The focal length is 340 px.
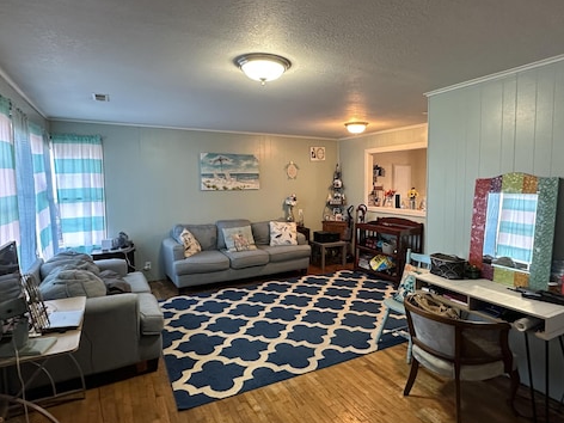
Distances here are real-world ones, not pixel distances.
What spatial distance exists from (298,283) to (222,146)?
103 inches

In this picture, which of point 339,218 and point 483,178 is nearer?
point 483,178

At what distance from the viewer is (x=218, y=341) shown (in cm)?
342

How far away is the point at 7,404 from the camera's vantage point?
2.51 m

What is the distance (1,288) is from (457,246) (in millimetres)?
3267

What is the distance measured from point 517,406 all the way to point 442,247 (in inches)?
53.3

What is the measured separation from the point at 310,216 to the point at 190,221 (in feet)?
7.59

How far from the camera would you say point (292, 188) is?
654 centimetres

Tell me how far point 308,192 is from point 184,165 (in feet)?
7.84

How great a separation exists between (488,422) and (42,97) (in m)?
4.83

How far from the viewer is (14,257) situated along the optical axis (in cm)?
211

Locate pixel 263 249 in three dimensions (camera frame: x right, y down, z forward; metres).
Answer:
(-0.28, 0.60, 5.52)

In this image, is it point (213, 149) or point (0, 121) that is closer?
point (0, 121)

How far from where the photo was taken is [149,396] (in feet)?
8.75

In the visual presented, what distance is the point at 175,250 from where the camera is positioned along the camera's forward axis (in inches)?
192

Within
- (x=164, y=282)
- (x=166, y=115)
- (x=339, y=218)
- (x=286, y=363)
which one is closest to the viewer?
(x=286, y=363)

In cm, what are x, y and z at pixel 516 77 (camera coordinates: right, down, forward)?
(181, -104, 250)

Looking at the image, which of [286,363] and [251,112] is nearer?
[286,363]

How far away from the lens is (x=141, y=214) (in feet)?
17.8

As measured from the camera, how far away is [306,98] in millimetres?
3541

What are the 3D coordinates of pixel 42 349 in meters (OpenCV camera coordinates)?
(-1.20, 0.69, 1.83)

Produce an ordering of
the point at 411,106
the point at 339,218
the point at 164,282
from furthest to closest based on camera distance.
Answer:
the point at 339,218
the point at 164,282
the point at 411,106

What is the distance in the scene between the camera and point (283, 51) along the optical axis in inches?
90.1
